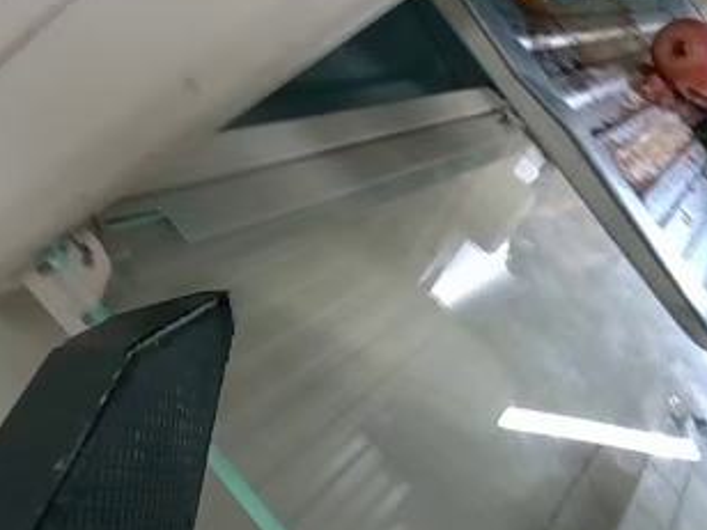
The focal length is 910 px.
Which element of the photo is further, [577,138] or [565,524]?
[565,524]

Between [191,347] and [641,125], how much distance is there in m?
0.135

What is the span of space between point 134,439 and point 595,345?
275 mm

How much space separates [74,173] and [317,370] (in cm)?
12.4

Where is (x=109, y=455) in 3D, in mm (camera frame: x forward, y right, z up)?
(72, -18, -15)

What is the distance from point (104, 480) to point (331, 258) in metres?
0.193

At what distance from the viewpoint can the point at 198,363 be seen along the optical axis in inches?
3.74

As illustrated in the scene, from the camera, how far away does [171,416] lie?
8.6cm

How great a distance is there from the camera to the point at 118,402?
0.074 metres

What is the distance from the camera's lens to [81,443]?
0.224 feet

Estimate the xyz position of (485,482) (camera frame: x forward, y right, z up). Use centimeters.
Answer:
(24.7, 3.6, -6.0)

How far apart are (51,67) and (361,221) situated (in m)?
0.170

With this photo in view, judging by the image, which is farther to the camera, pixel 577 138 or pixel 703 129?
pixel 703 129

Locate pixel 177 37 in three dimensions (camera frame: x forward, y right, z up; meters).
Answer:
(0.108, -0.020, 0.026)

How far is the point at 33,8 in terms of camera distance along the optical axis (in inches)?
4.51

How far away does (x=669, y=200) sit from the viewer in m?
0.172

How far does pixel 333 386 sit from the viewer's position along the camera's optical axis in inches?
9.20

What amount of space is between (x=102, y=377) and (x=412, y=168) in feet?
0.813

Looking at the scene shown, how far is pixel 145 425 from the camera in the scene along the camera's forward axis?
0.080m

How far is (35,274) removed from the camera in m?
0.133
